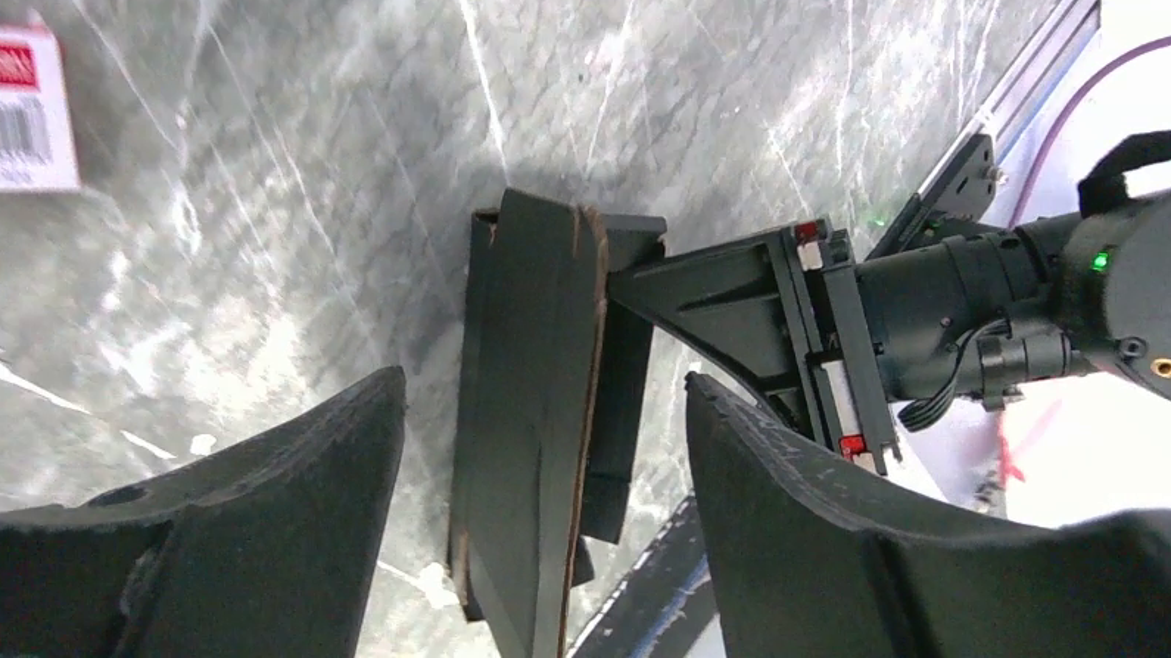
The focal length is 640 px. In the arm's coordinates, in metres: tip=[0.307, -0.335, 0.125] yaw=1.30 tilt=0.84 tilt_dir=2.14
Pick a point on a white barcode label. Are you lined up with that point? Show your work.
White barcode label: at (2, 108)
Where the gripper would land if lowered vertically: (377, 282)
Offset right in the picture ≈ -0.094 m
Offset up in the picture ≈ 0.060 m
Picture right, in the arm's axes = (cos(yaw), sin(yaw)) = (cos(1.30), sin(1.30)) = (0.267, 0.964)
Picture up, in the arm's axes = (-sin(yaw), cos(yaw)) = (-0.964, 0.267)
Move = offset right × picture right + offset up × picture up = -0.094 × (0.267, 0.964) + 0.060 × (-0.964, 0.267) = (-0.083, -0.075) m
Goal = tip + move = (0.307, -0.335) + (-0.083, -0.075) = (0.224, -0.410) m
Length of the move = √((-0.083)² + (-0.075)²) = 0.112 m
Lined up (within 0.02 m)? 0.112 ≥ 0.02, so no
